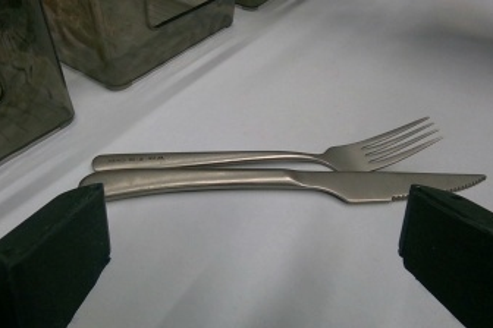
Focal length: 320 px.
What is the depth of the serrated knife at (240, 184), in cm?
17.9
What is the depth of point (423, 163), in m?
0.20
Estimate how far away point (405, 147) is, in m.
0.21
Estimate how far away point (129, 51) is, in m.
0.21
